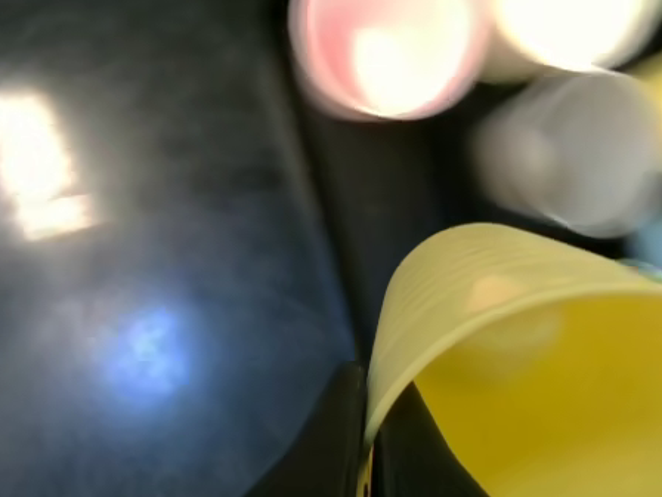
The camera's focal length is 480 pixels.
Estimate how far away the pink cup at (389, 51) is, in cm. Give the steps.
Actual span ≈ 8.0 cm
Edges: (294, 51), (485, 51)
Span in pixels = 485 - 294 = 191 px
Depth = focal length × actual span / span in pixels = 480 × 8.0 / 191 = 20.1 cm
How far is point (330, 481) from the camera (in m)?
0.060
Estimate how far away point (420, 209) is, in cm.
29.9
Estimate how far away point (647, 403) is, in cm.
11.0
